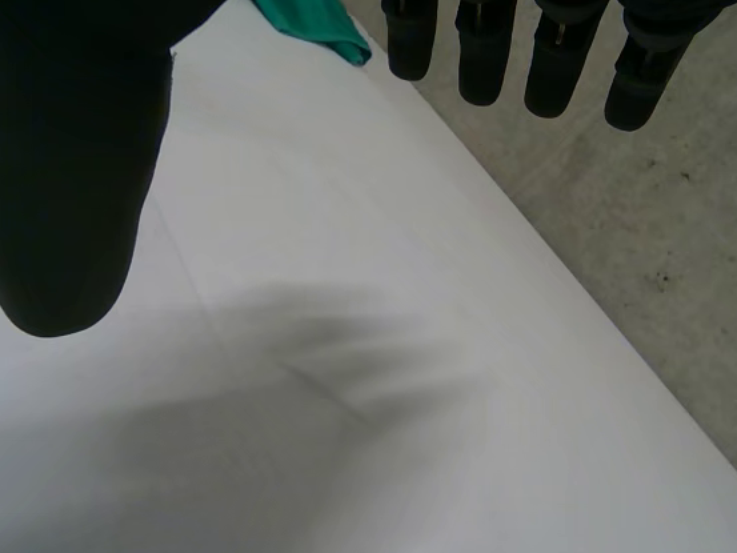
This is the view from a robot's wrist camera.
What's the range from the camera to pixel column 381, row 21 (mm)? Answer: That's 866 mm.
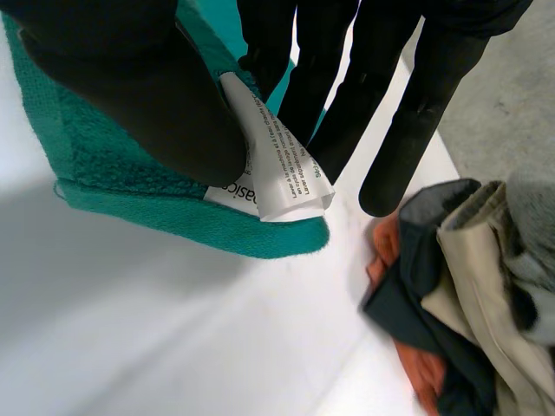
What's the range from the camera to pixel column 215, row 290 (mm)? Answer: That's 242 mm.
